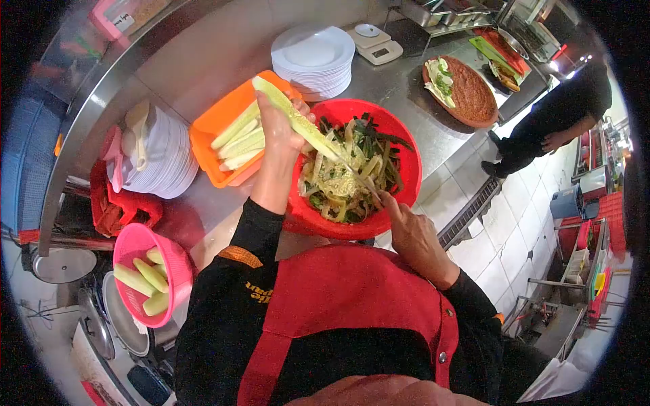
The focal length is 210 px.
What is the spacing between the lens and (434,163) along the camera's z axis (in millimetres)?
539

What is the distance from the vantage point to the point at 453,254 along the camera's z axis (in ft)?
4.219

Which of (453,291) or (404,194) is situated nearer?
(453,291)

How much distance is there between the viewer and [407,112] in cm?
57.1

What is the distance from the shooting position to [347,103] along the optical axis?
0.447 m

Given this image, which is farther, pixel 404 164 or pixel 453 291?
pixel 404 164

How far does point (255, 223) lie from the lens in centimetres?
33.0

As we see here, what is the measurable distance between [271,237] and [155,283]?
40.7 cm

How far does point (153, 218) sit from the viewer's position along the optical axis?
50.3cm

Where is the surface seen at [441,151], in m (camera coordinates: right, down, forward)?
(0.367, -0.161, 0.543)

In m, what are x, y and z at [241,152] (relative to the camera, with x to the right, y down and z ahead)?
(-0.219, -0.143, 0.533)

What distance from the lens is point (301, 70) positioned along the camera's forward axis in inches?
18.41

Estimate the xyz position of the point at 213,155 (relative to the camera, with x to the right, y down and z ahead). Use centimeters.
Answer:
(-29.8, -13.5, 51.5)

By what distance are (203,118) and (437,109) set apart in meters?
0.722

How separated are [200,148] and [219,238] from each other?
0.812 feet

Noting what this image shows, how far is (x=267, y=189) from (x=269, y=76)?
0.366 m

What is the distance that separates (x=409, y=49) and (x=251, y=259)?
34.28 inches

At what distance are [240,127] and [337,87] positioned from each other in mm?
302

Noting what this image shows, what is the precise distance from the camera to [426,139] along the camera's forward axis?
21.72 inches

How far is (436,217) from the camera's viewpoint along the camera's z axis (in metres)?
1.356
